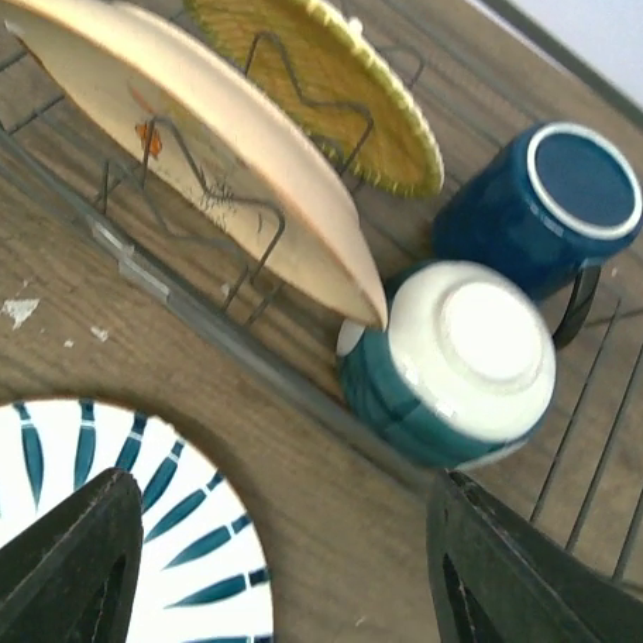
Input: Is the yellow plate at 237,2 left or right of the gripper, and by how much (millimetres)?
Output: Left: 25 mm.
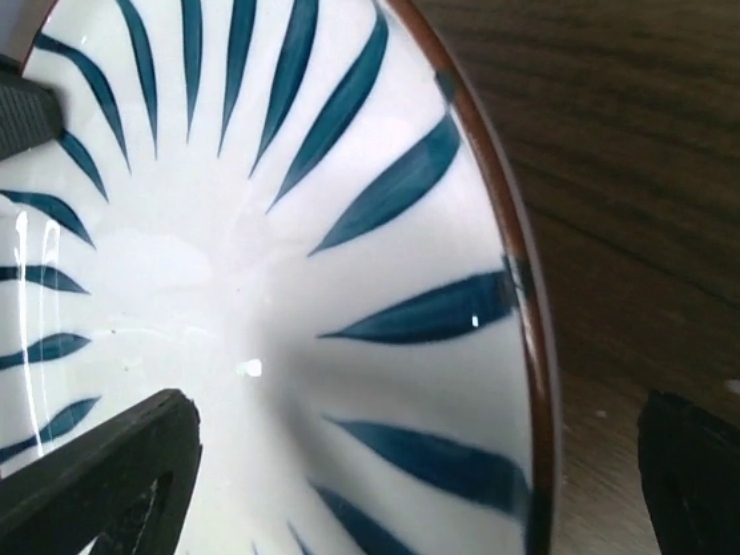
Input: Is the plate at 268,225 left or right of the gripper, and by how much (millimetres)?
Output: Left: 32 mm.
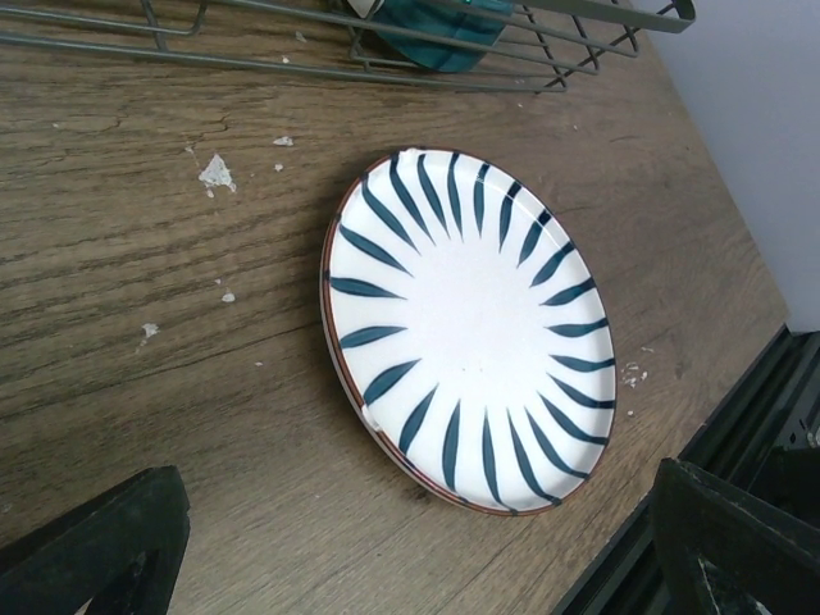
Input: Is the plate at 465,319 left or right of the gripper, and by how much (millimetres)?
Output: Right: 26 mm.
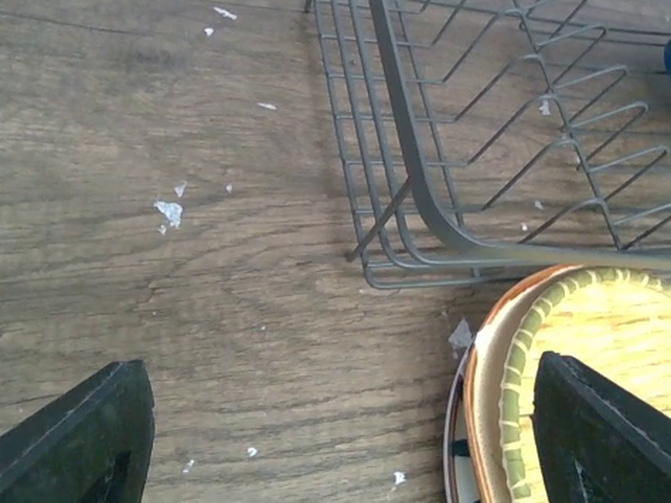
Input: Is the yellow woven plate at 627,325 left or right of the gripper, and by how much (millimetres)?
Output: Right: 150 mm.
